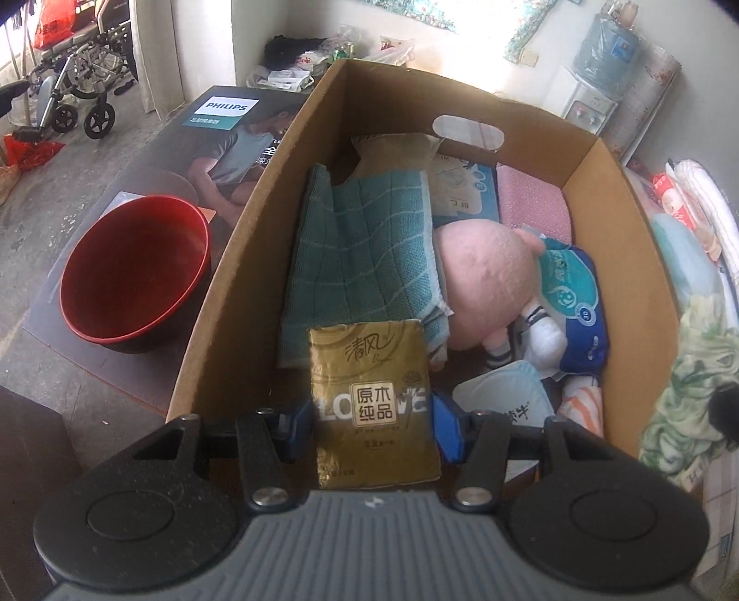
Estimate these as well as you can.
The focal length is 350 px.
- pixel (144, 124) camera range: 1056 mm
- range to pixel (247, 335): 164 mm
- pixel (517, 232) camera depth: 247 mm
